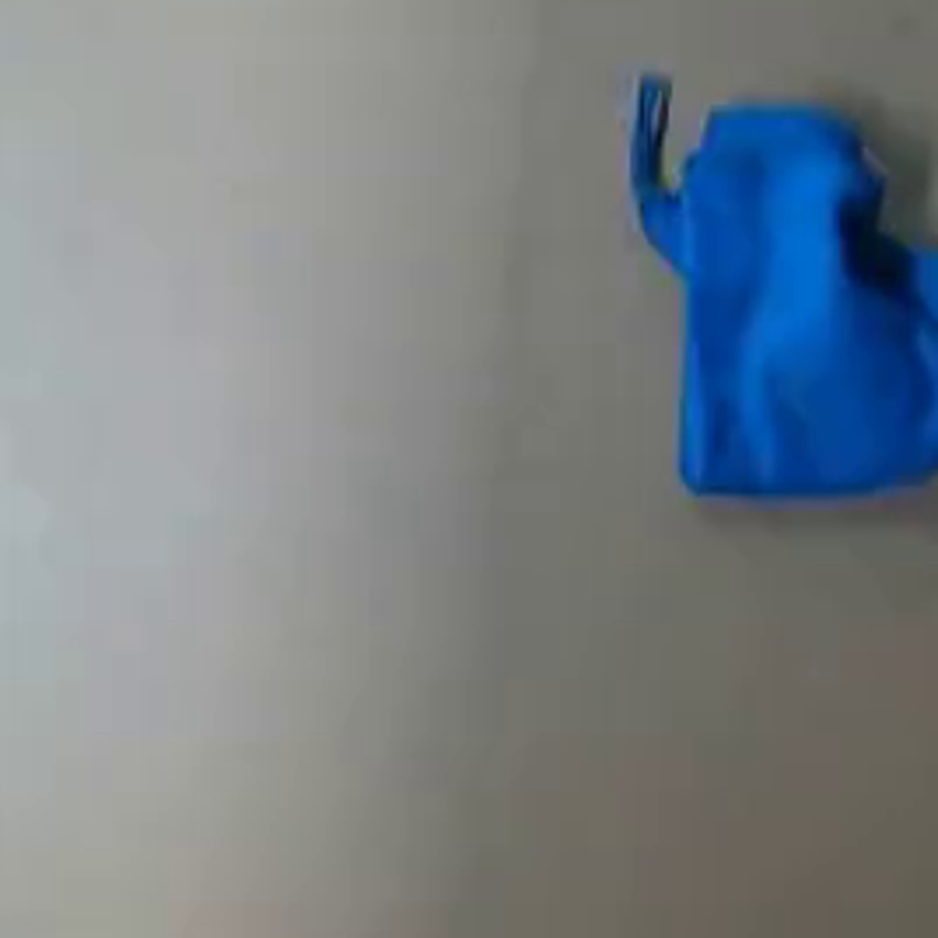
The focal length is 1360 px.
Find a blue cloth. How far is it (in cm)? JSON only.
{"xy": [845, 341], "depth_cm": 49.7}
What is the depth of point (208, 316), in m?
0.528
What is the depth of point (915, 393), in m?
0.505
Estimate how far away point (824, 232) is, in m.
0.484
